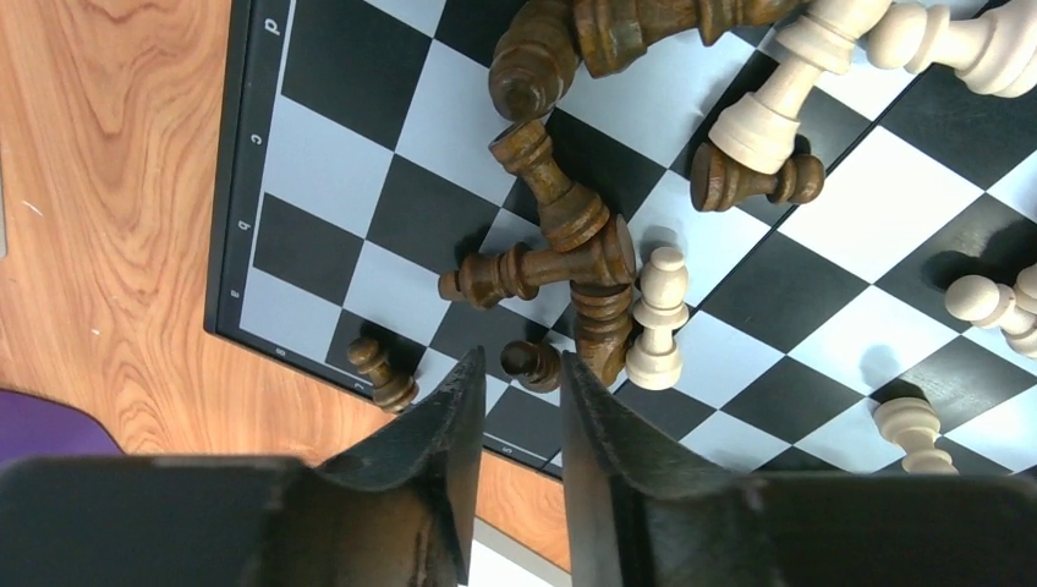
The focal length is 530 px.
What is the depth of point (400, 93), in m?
0.129
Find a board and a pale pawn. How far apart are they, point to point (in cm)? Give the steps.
Board: pixel (365, 190), depth: about 14.8 cm
Pale pawn: pixel (653, 361), depth: about 15.1 cm
Gap in the image plane: about 9.5 cm
Depth gap = 15.1 - 14.8 = 0.3 cm
Straight-line distance = sqrt(gap in the image plane^2 + depth gap^2) = sqrt(9.5^2 + 0.3^2) = 9.5 cm
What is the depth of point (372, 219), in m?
0.154
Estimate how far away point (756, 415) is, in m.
0.178
